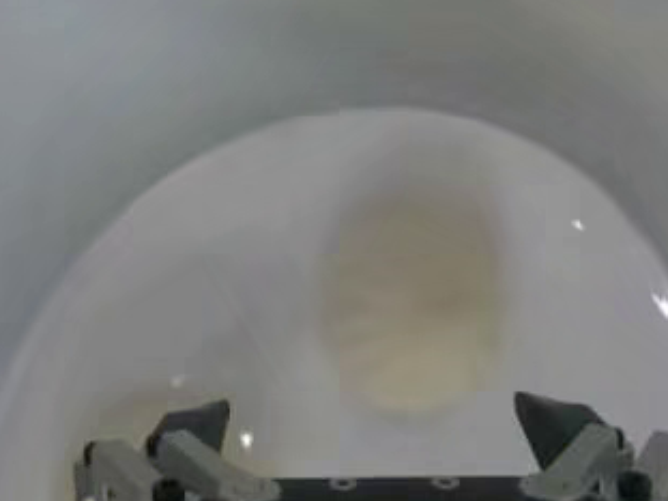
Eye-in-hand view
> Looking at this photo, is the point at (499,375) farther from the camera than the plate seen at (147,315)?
yes
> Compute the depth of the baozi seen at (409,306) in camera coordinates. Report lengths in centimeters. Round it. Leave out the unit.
30
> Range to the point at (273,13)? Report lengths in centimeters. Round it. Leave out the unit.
29
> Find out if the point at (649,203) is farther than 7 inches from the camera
yes
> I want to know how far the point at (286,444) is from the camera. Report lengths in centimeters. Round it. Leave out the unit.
29
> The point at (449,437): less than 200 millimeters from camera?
no
